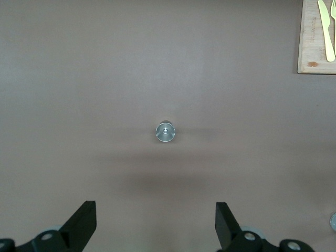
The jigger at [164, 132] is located 44.1 centimeters from the end effector's fingertips.
